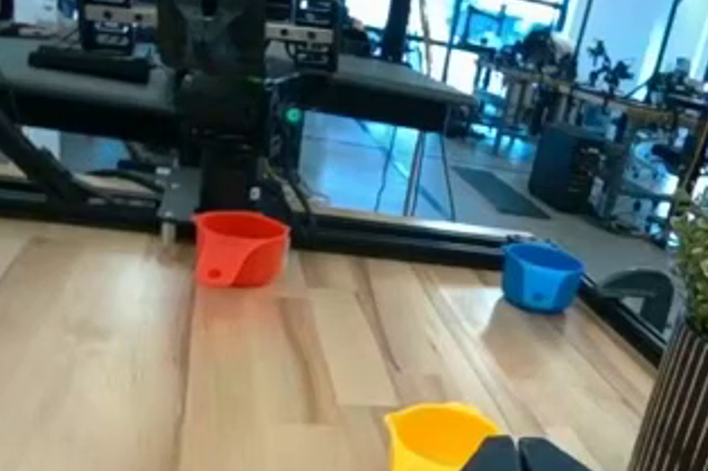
If a pan meant to centre the blue cup at 542,267 went the wrong way, which edge of the view would the blue cup at 542,267 drift toward, right or left?
right
Moving your eyes upward from the bottom of the picture, which do you hit first: the yellow cup at 438,431 or the blue cup at 542,267?
the yellow cup
